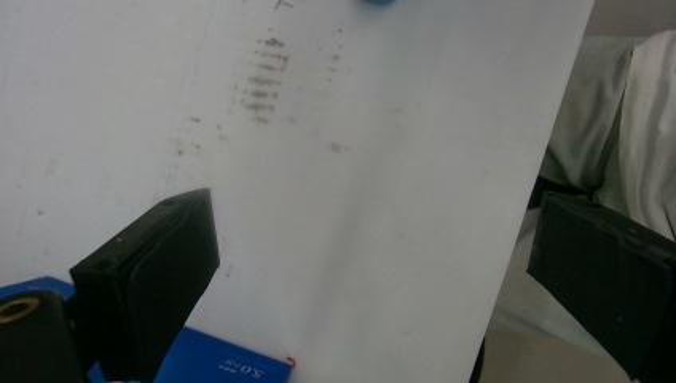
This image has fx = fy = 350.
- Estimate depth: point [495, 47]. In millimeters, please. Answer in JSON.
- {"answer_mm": 276}
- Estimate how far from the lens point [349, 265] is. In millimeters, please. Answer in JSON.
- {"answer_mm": 291}
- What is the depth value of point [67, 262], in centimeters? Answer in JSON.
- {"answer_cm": 31.6}
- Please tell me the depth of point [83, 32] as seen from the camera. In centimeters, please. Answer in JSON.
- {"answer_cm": 30.9}
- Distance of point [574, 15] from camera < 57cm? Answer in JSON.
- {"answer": true}
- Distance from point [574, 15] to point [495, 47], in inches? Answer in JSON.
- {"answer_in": 2.6}
